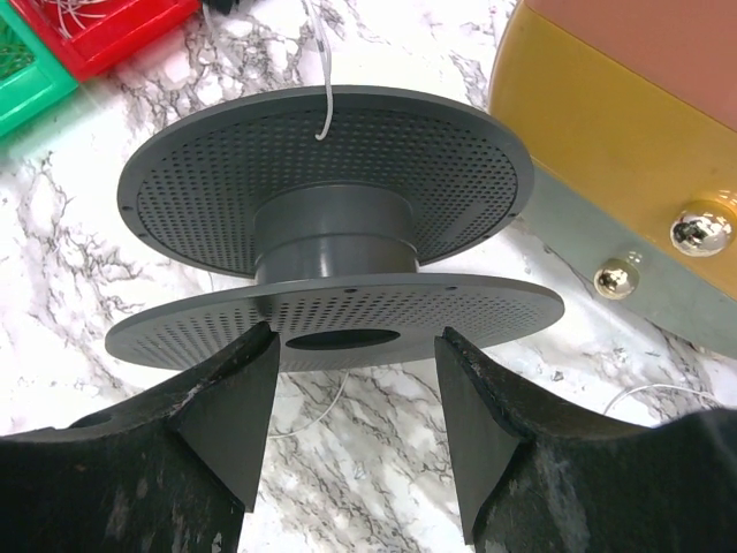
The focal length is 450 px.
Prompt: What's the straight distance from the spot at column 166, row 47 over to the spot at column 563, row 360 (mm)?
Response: 424

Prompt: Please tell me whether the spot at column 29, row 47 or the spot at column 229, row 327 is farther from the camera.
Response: spot at column 29, row 47

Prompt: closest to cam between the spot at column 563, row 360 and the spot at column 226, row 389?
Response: spot at column 226, row 389

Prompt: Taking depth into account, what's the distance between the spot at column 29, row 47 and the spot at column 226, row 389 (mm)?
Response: 394

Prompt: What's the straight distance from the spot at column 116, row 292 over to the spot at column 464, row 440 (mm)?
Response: 327

